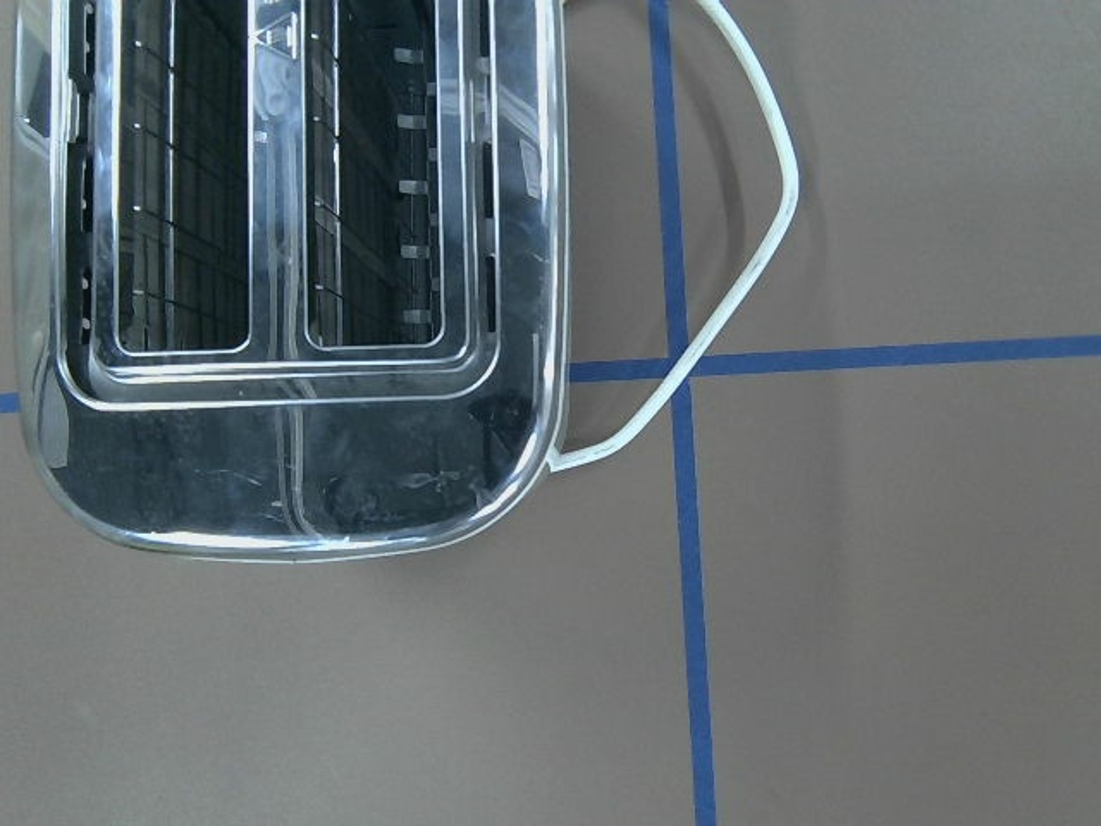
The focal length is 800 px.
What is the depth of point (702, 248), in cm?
39.5
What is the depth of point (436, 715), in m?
0.388
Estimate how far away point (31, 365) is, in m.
0.218
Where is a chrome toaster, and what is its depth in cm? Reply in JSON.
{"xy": [295, 258], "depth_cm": 21.5}
